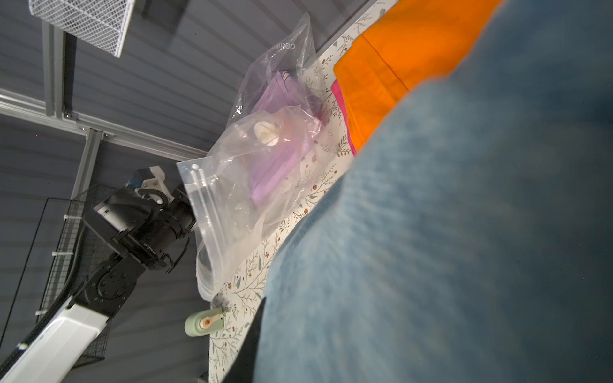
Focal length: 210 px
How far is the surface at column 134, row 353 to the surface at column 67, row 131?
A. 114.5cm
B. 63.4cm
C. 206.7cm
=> B.
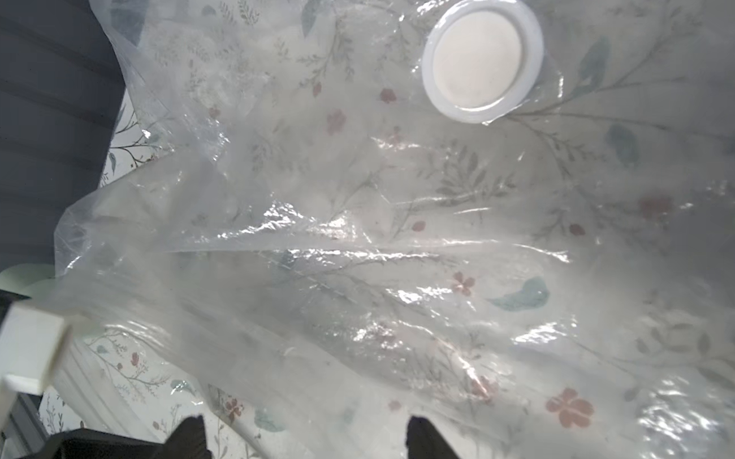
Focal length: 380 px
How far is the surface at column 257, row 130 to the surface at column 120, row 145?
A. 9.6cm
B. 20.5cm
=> B.
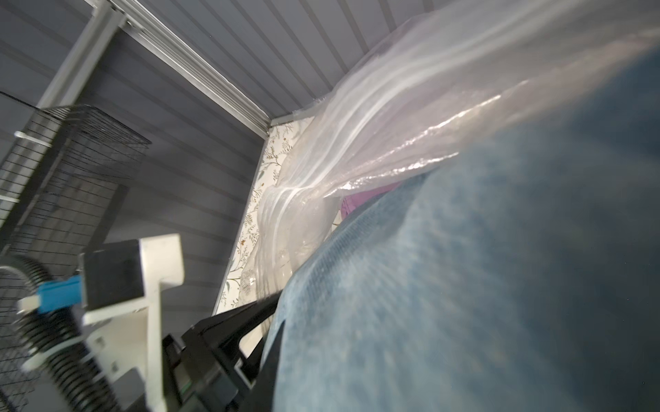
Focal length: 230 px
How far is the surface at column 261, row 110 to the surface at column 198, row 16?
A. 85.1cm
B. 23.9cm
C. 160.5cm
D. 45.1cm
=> B.
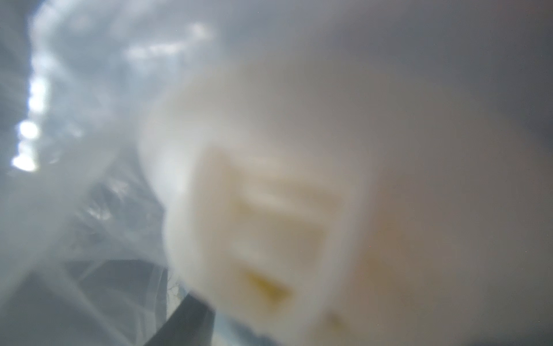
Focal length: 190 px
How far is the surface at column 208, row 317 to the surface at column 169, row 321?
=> 1.3cm.
